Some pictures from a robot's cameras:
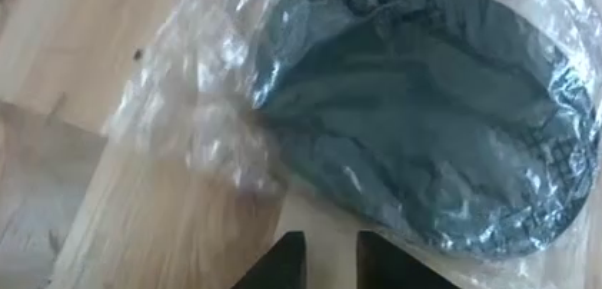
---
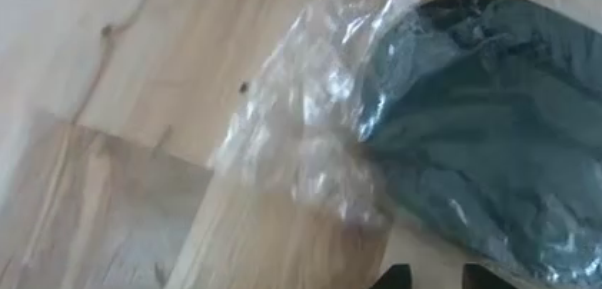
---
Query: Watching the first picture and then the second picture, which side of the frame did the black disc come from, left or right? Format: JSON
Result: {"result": "left"}
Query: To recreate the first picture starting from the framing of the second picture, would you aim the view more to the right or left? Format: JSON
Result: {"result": "right"}
